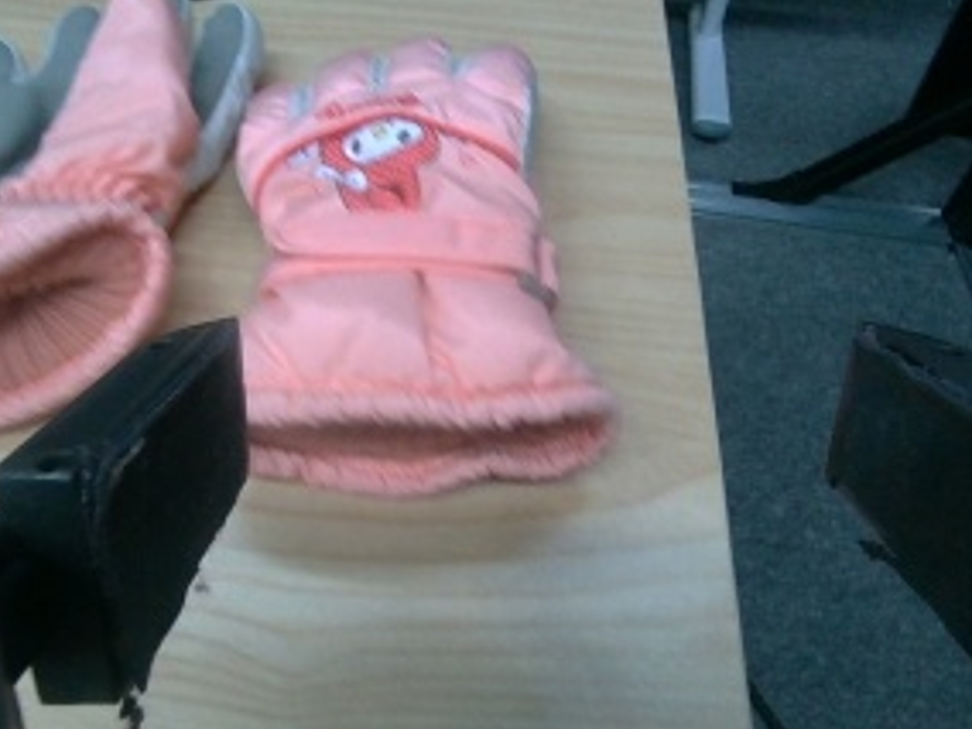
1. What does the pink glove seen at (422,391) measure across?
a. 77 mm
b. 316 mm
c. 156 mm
a
